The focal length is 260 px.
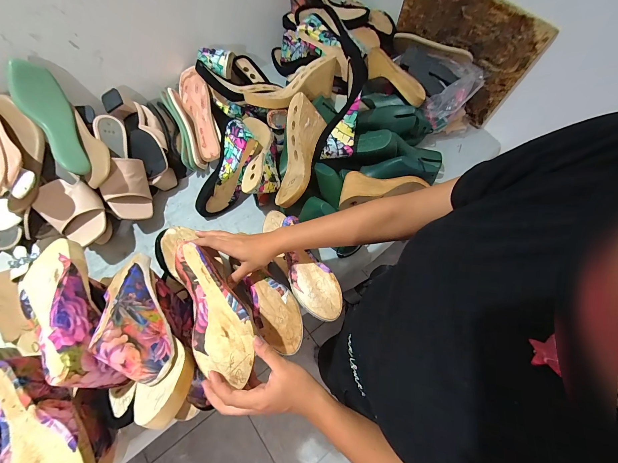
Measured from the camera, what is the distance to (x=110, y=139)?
0.59 m

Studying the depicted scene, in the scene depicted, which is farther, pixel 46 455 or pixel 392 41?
pixel 392 41

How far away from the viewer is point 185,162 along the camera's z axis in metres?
0.65

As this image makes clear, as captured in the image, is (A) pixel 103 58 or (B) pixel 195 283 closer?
(B) pixel 195 283

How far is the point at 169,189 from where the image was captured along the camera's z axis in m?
0.67

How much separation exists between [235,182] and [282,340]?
1.214 ft

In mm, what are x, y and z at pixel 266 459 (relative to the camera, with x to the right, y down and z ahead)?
(-176, 945, 1090)

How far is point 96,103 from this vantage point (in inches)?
25.91

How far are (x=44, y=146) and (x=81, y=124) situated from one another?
0.267 ft

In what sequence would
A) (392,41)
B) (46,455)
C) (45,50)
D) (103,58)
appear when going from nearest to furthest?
(46,455) < (45,50) < (103,58) < (392,41)

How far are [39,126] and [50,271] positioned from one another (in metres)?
0.35

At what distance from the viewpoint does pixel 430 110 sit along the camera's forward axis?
679mm

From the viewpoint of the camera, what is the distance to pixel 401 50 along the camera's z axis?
74.5 cm

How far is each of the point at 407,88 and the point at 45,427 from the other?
860 mm

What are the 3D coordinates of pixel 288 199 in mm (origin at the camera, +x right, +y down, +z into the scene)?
(-44, -68, 556)

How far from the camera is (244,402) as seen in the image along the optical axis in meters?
0.31

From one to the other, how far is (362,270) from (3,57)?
836 millimetres

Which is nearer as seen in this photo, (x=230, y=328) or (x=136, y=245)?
(x=230, y=328)

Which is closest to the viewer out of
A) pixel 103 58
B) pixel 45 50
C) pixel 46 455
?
pixel 46 455

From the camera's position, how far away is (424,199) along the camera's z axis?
0.35 m

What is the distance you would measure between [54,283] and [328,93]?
65.8 cm

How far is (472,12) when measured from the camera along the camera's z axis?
0.62 meters

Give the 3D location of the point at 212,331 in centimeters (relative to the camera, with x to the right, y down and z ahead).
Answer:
(-12.6, 13.0, 34.4)
